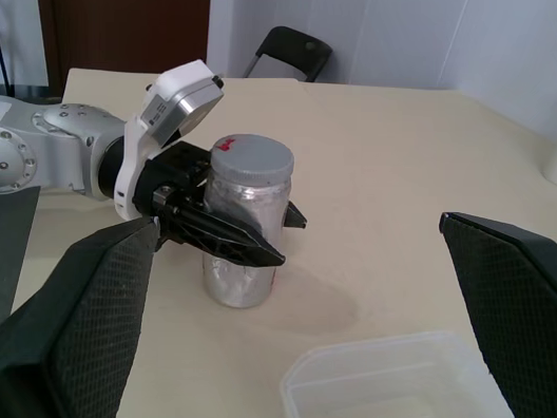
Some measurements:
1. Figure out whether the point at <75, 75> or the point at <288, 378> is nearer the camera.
The point at <288, 378>.
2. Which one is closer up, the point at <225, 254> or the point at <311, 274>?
The point at <225, 254>.
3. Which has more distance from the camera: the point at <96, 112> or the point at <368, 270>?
The point at <368, 270>.
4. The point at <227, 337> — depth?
Approx. 28.3 cm.
